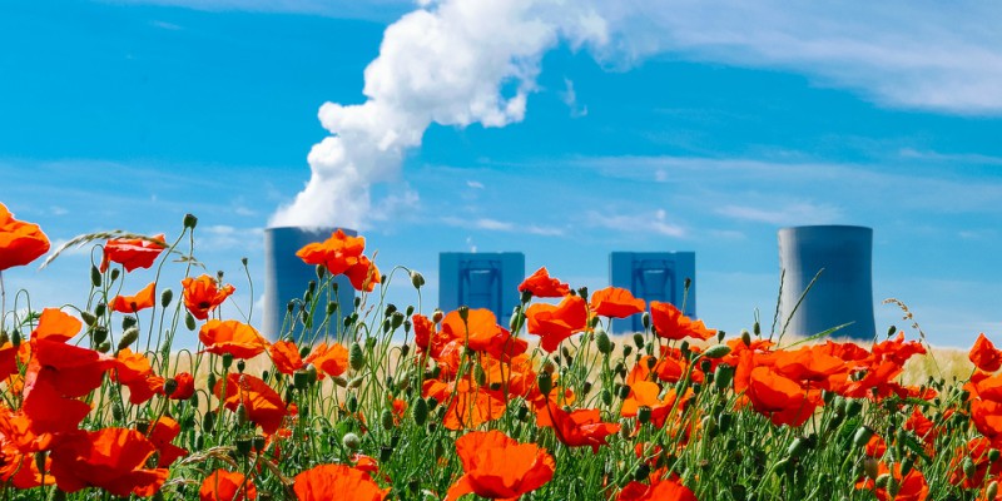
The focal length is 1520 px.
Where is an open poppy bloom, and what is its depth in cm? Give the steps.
Position in the image: (232, 338)
Opposite edges: (198, 332), (267, 346)
Size in the image = √((267 - 198)² + (346 - 332)²) = 70 px
Physical size ≈ 6.3 cm
Distance = focal length × physical size / size in the image = 1520 × 6.3 / 70 = 136.8 cm
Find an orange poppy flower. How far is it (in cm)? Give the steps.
Position in the image: (576, 426)
Opposite edges: (536, 415), (618, 431)
Size in the image = √((618 - 536)² + (431 - 415)²) = 84 px
Physical size ≈ 7.2 cm
Distance = focal length × physical size / size in the image = 1520 × 7.2 / 84 = 130.3 cm
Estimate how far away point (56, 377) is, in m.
1.279
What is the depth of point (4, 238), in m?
1.302
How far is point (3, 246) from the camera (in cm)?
130.2
